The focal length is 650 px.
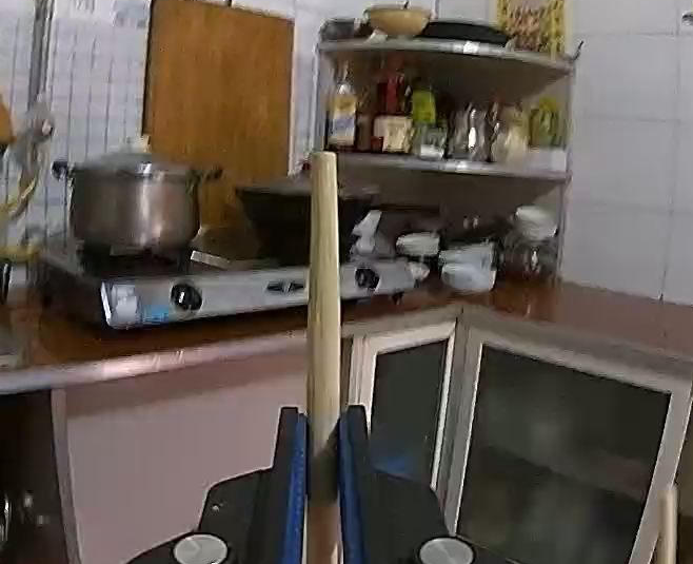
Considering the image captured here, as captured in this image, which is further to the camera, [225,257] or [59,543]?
[225,257]

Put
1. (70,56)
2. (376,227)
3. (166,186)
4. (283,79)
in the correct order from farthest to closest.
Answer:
(376,227), (283,79), (70,56), (166,186)

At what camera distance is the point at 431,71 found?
1835mm

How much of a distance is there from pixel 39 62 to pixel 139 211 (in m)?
0.48

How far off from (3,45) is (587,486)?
155.4cm

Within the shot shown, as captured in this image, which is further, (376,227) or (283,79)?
(376,227)

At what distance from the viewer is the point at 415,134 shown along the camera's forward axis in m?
1.78

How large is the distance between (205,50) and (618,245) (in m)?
1.23

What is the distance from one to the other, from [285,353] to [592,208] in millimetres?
1079

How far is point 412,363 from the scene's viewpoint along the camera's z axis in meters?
1.37

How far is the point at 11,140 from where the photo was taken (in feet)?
3.87

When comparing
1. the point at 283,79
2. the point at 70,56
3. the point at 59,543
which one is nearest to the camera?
the point at 59,543

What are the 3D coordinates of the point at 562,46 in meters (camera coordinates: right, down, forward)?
(0.655, -0.700, 1.794)

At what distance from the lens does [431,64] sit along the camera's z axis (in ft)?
5.84

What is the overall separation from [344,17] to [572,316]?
3.613 feet

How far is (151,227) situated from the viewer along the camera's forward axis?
1.10m

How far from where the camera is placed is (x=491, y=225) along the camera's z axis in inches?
76.17

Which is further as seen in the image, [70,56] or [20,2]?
[70,56]

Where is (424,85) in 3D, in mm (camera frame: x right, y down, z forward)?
(235, -577, 1858)

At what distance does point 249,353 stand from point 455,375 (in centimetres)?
54.5

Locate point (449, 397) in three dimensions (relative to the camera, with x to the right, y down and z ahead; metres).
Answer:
(0.237, 0.267, 1.476)

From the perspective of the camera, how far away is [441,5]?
2.10 meters

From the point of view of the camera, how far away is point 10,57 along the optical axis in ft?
3.92
